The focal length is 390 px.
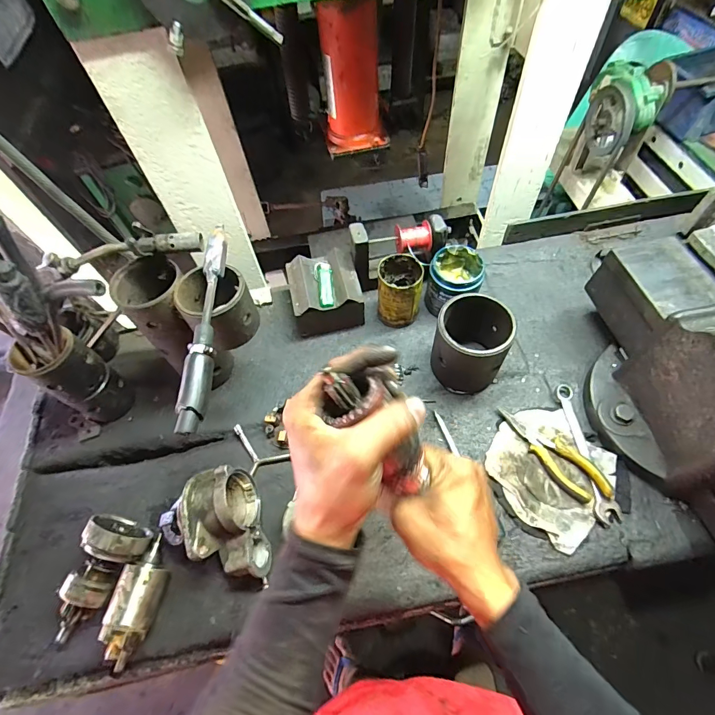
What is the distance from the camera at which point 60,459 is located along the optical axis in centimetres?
64.3

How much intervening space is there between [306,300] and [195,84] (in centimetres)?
54.6

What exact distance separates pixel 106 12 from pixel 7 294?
1.232ft

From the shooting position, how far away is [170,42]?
501 millimetres

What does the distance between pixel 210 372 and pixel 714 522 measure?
65.5 centimetres

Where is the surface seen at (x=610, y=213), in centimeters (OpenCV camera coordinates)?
(51.5, -29.3, 79.6)

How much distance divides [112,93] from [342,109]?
381mm

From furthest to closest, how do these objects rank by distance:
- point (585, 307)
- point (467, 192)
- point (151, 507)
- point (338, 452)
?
point (467, 192) > point (585, 307) > point (151, 507) > point (338, 452)

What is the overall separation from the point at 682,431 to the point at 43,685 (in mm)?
890

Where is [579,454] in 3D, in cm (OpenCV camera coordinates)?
(32.3, 14.2, 57.0)

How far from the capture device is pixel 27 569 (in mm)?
558

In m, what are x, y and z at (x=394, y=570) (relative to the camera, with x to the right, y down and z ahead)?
(0.050, 0.289, 0.530)

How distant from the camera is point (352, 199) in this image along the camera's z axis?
1.599 meters

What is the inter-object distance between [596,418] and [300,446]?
508mm

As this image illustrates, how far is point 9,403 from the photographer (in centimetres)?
165.2

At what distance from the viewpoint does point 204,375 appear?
0.421 m

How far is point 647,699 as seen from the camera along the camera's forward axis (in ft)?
3.584

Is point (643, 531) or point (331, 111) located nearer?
point (643, 531)

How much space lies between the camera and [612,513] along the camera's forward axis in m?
0.533

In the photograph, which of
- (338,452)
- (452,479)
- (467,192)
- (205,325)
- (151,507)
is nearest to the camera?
(338,452)

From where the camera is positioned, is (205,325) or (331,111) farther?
(331,111)

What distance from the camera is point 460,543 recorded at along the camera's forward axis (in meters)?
0.290

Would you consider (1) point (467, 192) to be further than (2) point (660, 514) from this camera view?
Yes
